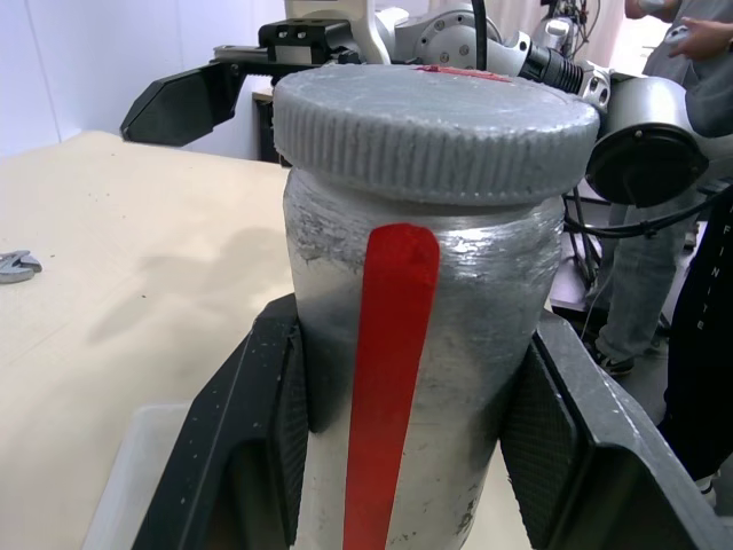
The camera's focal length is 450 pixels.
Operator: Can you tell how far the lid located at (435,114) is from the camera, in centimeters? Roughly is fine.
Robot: 6 cm
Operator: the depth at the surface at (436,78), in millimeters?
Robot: 77 mm
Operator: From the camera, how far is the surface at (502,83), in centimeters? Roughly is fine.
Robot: 8 cm
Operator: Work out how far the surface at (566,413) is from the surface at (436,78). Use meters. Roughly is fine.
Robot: 0.06 m
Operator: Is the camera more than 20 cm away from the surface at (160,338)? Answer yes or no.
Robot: yes
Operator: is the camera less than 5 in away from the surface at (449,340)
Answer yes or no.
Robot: yes
